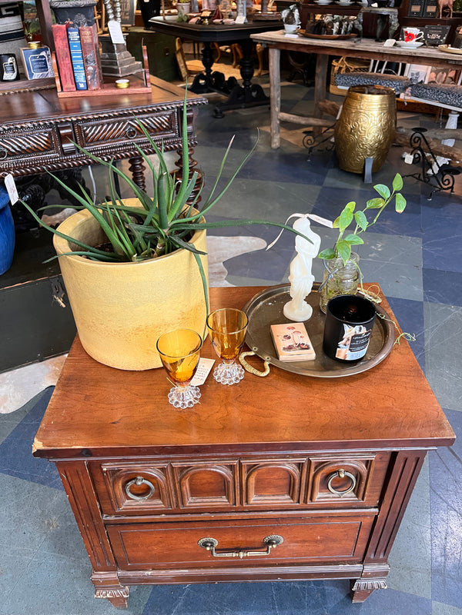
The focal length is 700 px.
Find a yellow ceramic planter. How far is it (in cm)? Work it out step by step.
Position in the image: (129, 297)
Endpoints: (58, 259), (202, 333)
Size in pixels = √((202 - 58)² + (333 - 259)²) = 162 px
True size ≈ 25.4 cm
Distance = focal length · true size / size in pixels = 700 · 25.4 / 162 = 109.8 cm
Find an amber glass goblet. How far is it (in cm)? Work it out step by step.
Position in the image: (181, 364)
Endpoints: (178, 329), (184, 407)
Size in pixels = √((184 - 178)² + (407 - 329)²) = 78 px
True size ≈ 12.4 cm
Distance = focal length · true size / size in pixels = 700 · 12.4 / 78 = 111.3 cm
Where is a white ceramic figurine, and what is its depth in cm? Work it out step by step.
Position in the image: (302, 272)
Endpoints: (296, 321), (307, 217)
Size in pixels = √((307 - 296)² + (321 - 217)²) = 105 px
True size ≈ 18.3 cm
Distance = focal length · true size / size in pixels = 700 · 18.3 / 105 = 122.0 cm
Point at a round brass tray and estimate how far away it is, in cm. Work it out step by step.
Position in the image: (322, 363)
Endpoints: (243, 309), (385, 357)
Size in pixels = √((385 - 243)² + (357 - 309)²) = 150 px
True size ≈ 26.1 cm
Distance = focal length · true size / size in pixels = 700 · 26.1 / 150 = 121.8 cm
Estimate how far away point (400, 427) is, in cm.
105.5
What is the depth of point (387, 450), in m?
1.058
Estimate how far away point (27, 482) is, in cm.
147.4
